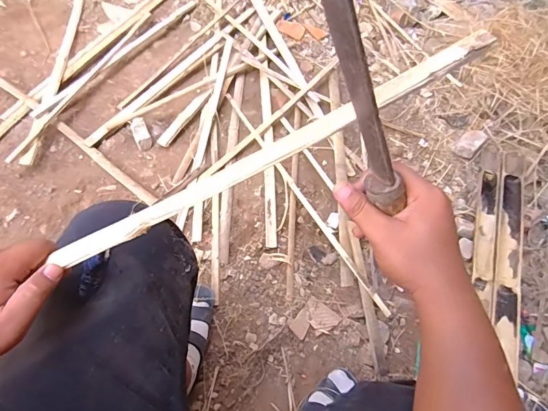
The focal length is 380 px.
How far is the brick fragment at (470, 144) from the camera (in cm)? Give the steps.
Edges: (481, 130), (459, 156)
Real span ≈ 10.2 cm
Span in pixels = sqrt((481 - 459)^2 + (156 - 130)^2) = 34 px
Distance = focal length * real span / span in pixels = 380 * 10.2 / 34 = 114.0 cm
